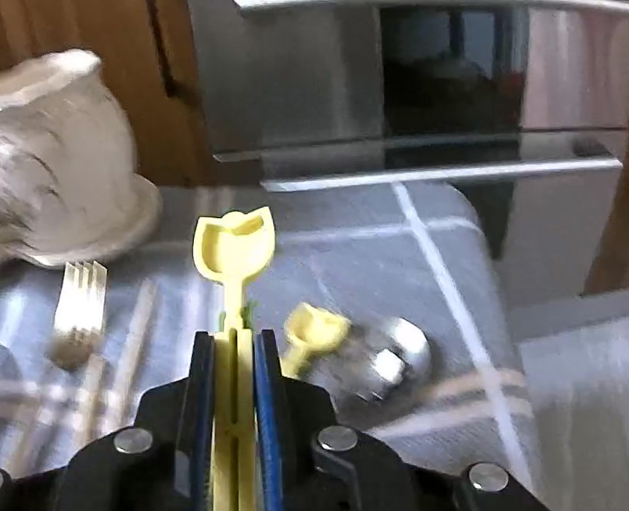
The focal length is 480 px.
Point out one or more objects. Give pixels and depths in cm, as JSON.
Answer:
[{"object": "holder", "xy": [1, 181], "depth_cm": 21.2}, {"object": "metal ladle", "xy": [385, 361], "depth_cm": 20.1}, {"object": "steel oven", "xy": [432, 48], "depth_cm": 51.0}, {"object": "fork", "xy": [80, 314], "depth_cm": 23.8}, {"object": "grey checked cloth", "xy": [471, 267], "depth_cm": 26.0}]

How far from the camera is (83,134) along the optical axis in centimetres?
22.3

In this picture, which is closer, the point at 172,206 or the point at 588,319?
the point at 172,206

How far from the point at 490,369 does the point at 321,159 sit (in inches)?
16.45

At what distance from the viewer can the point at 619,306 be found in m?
0.83

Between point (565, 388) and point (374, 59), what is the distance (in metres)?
0.66

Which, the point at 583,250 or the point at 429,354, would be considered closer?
the point at 429,354

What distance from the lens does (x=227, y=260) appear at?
0.14 m

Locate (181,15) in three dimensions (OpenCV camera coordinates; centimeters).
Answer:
(-13.5, -25.8, 45.6)

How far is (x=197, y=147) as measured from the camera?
0.55 m

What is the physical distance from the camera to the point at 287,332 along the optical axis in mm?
225

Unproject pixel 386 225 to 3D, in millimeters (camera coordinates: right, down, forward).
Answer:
(44, -18, 293)

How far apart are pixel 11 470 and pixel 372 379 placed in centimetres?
16.1

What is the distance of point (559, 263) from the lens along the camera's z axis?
725 mm

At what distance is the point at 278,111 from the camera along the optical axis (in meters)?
0.54

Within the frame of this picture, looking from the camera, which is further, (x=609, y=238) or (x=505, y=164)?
(x=609, y=238)

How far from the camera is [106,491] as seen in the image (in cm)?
6.3

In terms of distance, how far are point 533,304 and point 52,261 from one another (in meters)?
0.76
